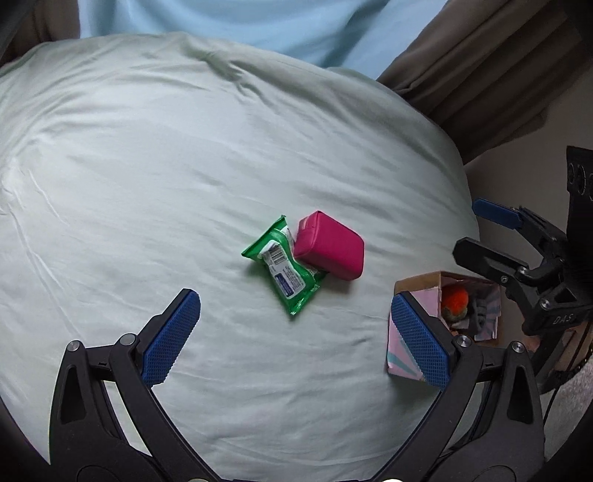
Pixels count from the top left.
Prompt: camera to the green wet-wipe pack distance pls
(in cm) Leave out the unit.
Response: 27.2

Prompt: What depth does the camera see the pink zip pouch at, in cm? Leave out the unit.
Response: 28.0

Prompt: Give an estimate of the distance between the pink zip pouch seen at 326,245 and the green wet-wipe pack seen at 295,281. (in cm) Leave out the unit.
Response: 5.9

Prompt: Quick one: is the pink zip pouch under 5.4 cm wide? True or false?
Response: false

